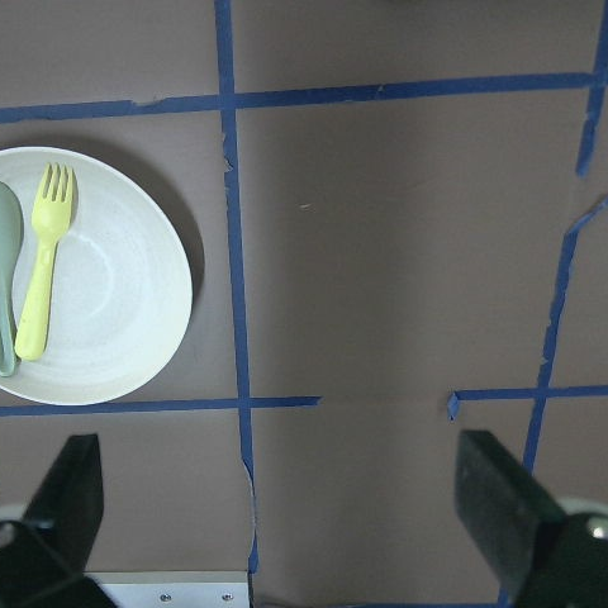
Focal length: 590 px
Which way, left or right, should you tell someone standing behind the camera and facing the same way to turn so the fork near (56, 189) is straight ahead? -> left
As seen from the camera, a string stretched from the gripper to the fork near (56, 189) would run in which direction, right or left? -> left
